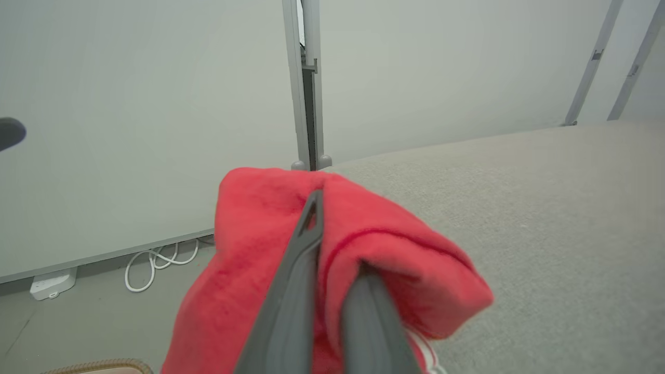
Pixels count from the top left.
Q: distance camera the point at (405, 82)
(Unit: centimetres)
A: 71.2 centimetres from the camera.
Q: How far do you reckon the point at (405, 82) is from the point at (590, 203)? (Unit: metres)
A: About 0.530 metres.
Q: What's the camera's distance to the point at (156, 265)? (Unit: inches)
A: Estimated at 28.6 inches.
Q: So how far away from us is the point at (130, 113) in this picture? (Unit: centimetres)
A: Roughly 53.2 centimetres.
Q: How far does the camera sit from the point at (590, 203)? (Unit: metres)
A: It's 0.298 metres away.
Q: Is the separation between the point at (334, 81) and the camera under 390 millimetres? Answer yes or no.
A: no
